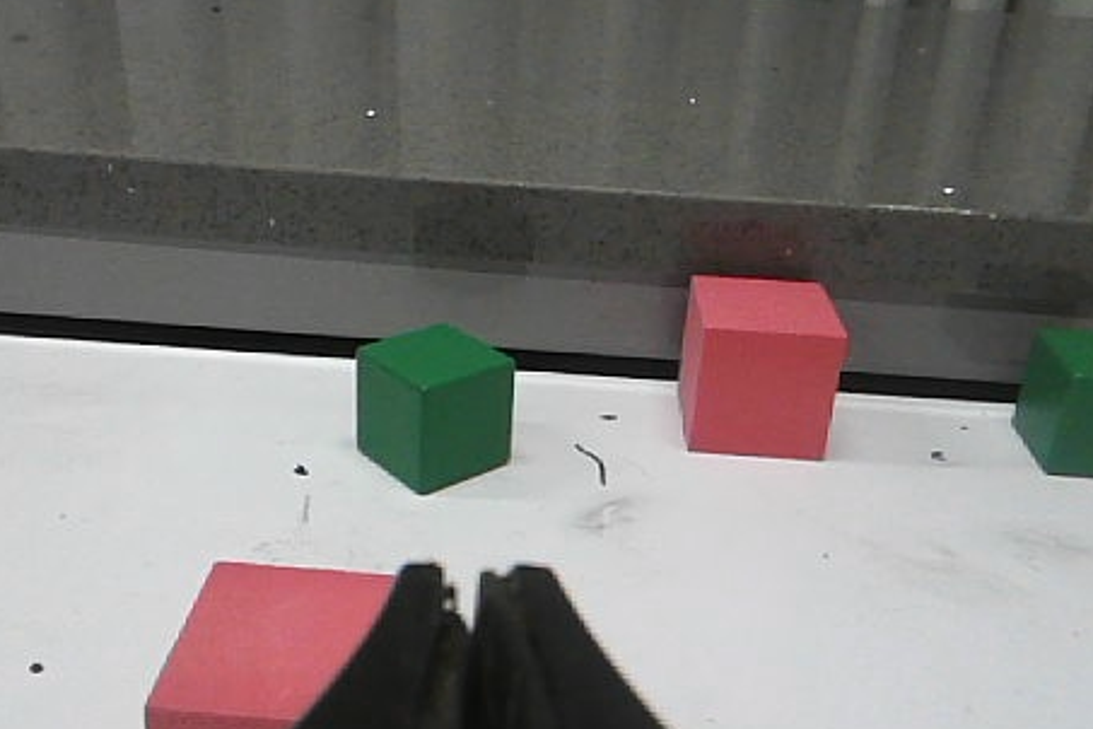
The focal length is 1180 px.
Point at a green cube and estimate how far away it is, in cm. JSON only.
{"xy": [435, 387], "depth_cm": 46.2}
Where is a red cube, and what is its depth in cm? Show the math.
Position in the image: (763, 356)
Edges: (757, 455), (770, 280)
Size in pixels = sqrt((770 - 757)^2 + (455 - 280)^2) = 175 px
Actual size: about 8.1 cm
Depth = focal length * actual size / size in pixels = 1180 * 8.1 / 175 = 54.6 cm
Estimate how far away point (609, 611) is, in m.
0.418
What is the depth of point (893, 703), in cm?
38.1
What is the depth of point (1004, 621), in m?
0.422
